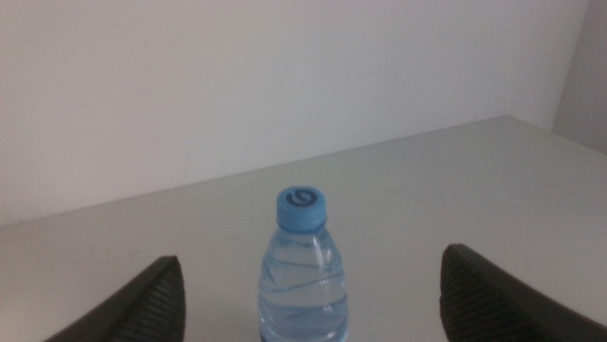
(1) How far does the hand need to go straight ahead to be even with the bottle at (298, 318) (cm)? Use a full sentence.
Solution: Along the tool axis, the bottle at (298, 318) sits beyond the tool tip by 12.6 cm.
